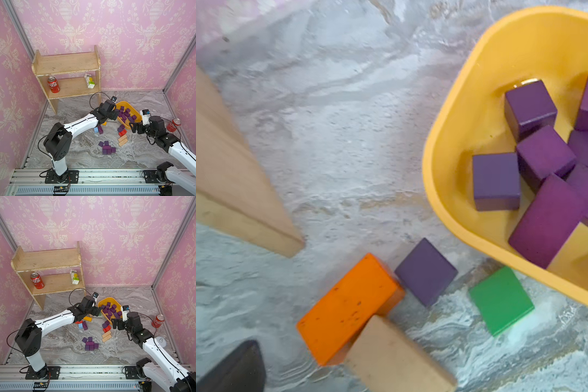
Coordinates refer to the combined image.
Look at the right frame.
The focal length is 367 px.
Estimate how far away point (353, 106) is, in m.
0.318
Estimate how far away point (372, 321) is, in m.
0.216
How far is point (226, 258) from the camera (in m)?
0.276
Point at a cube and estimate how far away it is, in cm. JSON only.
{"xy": [425, 272], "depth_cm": 23.8}
